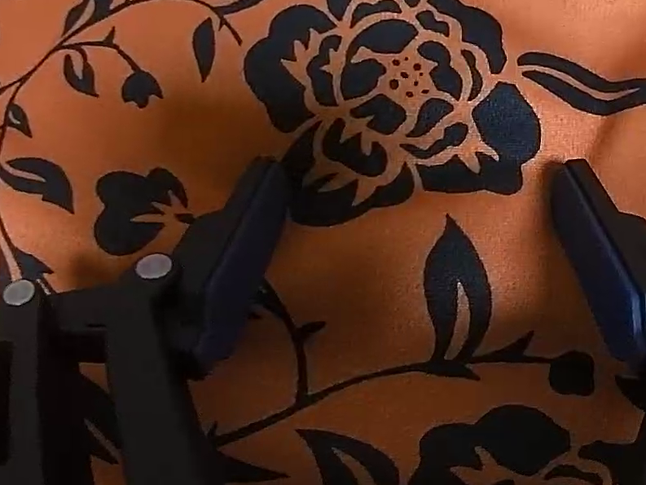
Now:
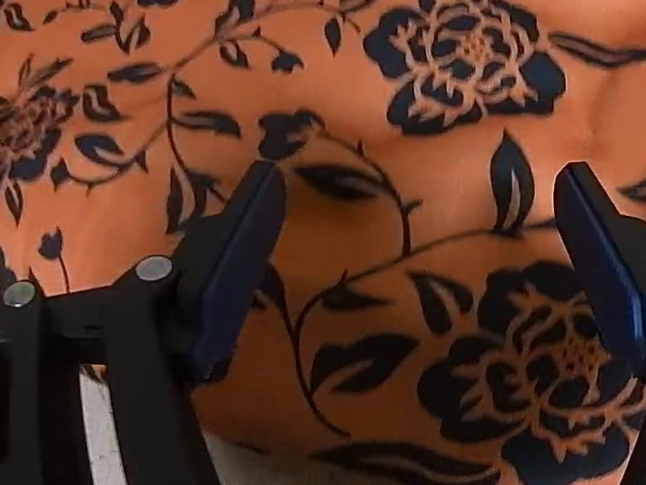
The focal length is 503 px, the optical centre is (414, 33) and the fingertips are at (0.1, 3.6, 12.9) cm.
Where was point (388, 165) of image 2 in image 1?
[269, 270]
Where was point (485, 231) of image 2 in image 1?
[417, 365]
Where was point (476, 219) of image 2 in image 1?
[404, 349]
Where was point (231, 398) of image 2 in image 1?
out of view
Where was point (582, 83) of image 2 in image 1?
[566, 137]
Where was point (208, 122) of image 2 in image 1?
[38, 178]
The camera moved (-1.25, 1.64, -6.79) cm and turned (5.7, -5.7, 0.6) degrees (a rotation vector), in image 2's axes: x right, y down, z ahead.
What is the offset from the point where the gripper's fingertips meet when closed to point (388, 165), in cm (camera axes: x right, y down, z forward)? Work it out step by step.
Same point in image 1: (269, 270)
Lens distortion: too large to triangulate
Depth ≈ 16.1 cm
Right of the camera = (x - centre x) * depth / focal length = (388 - 414) * 16.1 / 503 = -0.8 cm
Down from the camera = (y - centre y) * depth / focal length = (165 - 33) * 16.1 / 503 = 4.2 cm
From the fingertips = (right, down, depth) - fingertips = (-0.8, 4.2, 16.1) - (0.1, 3.6, 12.9) = (-0.9, 0.6, 3.2) cm
Is that point where the fingertips would close? no
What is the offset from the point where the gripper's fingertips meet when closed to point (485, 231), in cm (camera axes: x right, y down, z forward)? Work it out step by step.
Same point in image 1: (417, 365)
Lens distortion: too large to triangulate
Depth ≈ 14.7 cm
Right of the camera ≈ 2.2 cm
Down from the camera ≈ 6.1 cm
From the fingertips = (right, down, depth) - fingertips = (2.2, 6.1, 14.7) - (0.1, 3.6, 12.9) = (2.1, 2.5, 1.8) cm
Is that point where the fingertips would close? no
